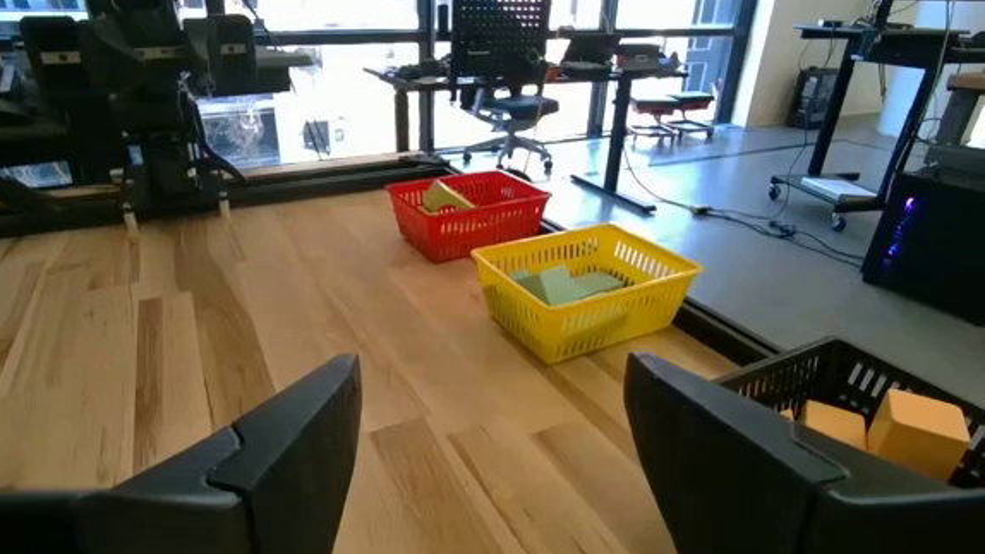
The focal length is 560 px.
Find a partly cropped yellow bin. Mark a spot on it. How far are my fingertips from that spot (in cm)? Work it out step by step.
Where the fingertips would meet: pixel (500, 376), depth ≈ 10.9 cm
Partly cropped yellow bin: pixel (570, 330), depth ≈ 40.1 cm
Forward = object depth - fingertip depth = 40.1 - 10.9 = 29.2 cm
Right of the fingertips ≈ 7.9 cm
Down from the fingertips ≈ 1.6 cm
Distance = sqrt(forward^2 + right^2 + down^2) = sqrt(29.2^2 + 7.9^2 + 1.6^2) = 30.3 cm
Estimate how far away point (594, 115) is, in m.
4.516
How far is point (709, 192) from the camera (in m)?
3.663
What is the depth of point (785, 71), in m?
5.169
